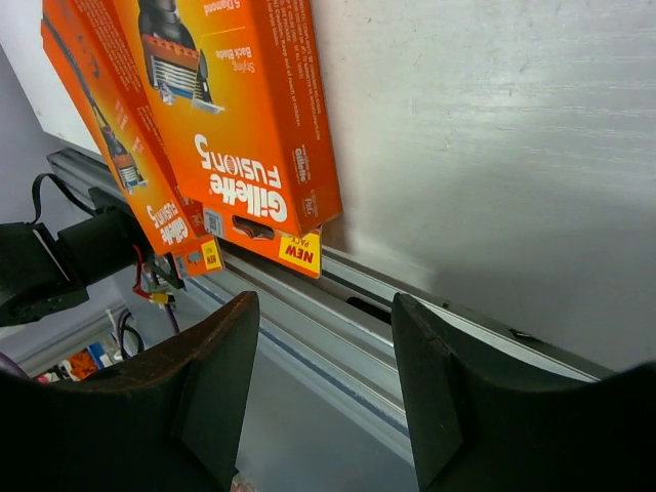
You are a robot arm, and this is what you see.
Along the approach direction, how far must the gripper still advance to reach the orange box at (229, 67) in centimeters? Roughly is fine. Spell it out.
Answer: six centimetres
Is the robot's tool lined up with the orange box at (229, 67), allowing 4.3 centimetres of error? Answer yes or no.
Answer: no
